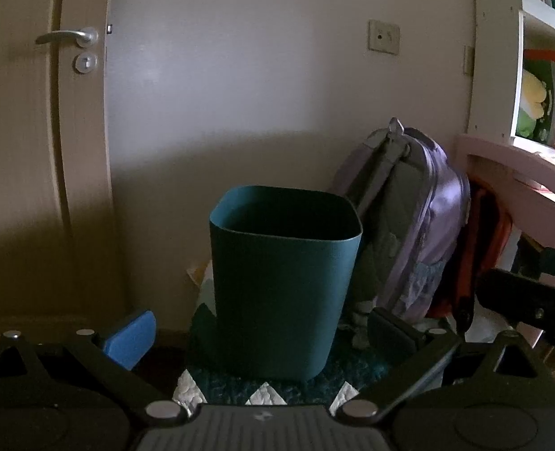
* **range to the dark teal rug at x=310, y=393:** 20.9 inches
* **range to pixel x=65, y=273:** 31.7 inches
* **range to the purple backpack at x=413, y=223:** 23.6 inches
* **range to pixel x=20, y=176:** 26.2 inches
* **range to the teal bin at x=284, y=286:** 18.0 inches
* **range to pixel x=412, y=296:** 25.5 inches
* **distance from camera to pixel x=100, y=295:** 34.0 inches
